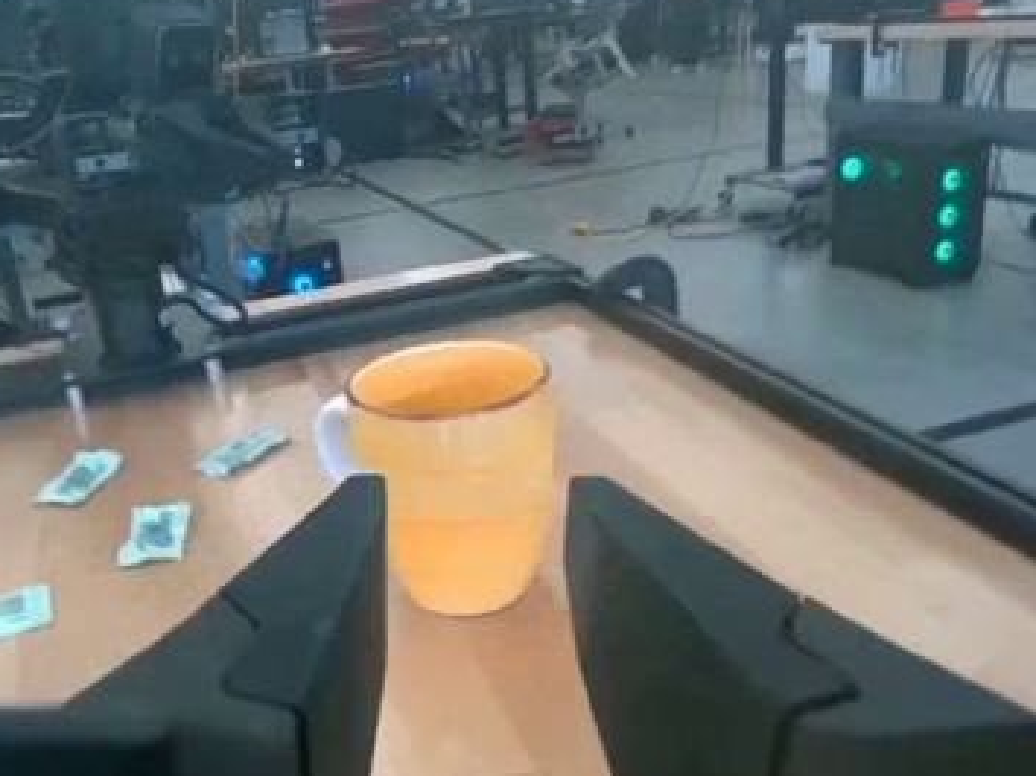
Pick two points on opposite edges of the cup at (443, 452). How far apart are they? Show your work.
Actual size ≈ 12.2 cm
Endpoints: (439, 342), (449, 613)
Apparent size = sqrt((449 - 439)^2 + (613 - 342)^2) = 271 px
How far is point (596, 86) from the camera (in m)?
4.786
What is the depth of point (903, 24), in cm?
285.8
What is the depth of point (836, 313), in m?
3.111
